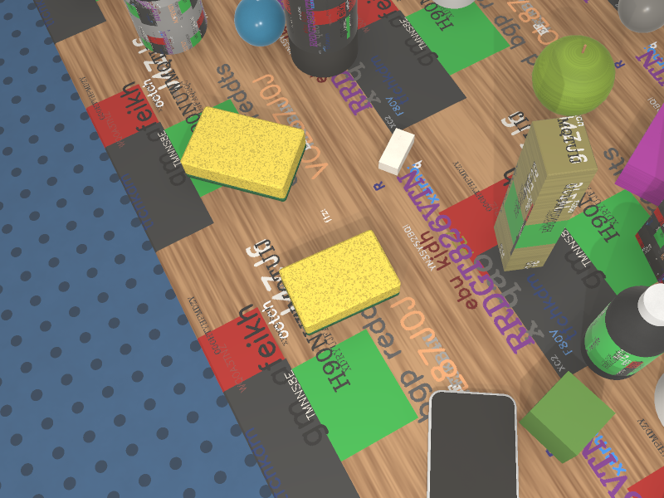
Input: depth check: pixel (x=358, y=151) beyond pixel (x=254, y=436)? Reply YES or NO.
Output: YES
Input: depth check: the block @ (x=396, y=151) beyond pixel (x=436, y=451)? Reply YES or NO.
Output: YES
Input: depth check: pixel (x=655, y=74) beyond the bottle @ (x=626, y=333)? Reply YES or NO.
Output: YES
